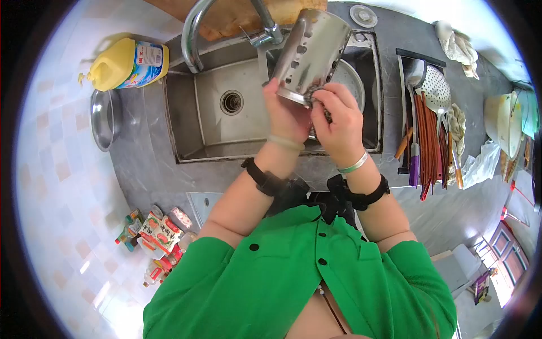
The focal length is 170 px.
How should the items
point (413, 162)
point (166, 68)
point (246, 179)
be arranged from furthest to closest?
point (166, 68) → point (413, 162) → point (246, 179)

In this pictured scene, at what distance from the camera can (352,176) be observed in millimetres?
271

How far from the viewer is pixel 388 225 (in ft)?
0.882

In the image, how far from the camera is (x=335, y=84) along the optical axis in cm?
21.3

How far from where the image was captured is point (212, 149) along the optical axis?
76.2 centimetres

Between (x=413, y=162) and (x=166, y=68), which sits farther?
(x=166, y=68)

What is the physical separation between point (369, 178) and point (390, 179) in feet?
1.043

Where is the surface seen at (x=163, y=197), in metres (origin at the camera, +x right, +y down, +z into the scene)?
(-0.551, 0.121, 0.667)

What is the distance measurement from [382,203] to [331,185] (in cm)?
10.6

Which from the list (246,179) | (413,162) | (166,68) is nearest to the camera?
(246,179)

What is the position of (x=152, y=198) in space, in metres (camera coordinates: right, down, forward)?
(-0.652, 0.134, 0.688)

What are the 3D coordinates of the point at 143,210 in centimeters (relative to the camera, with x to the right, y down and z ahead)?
(-79.9, 22.3, 74.8)

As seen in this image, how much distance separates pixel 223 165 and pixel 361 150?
44.9cm

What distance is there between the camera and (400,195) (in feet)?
4.492

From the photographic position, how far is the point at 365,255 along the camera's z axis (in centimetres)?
19.4

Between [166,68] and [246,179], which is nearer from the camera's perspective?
[246,179]

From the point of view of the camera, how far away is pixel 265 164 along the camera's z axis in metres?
0.280

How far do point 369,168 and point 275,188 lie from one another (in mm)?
161

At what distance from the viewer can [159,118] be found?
0.520 meters

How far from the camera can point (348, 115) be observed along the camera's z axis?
0.204 metres

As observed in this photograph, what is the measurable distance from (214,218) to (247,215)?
65mm

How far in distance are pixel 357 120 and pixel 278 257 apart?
0.670 feet
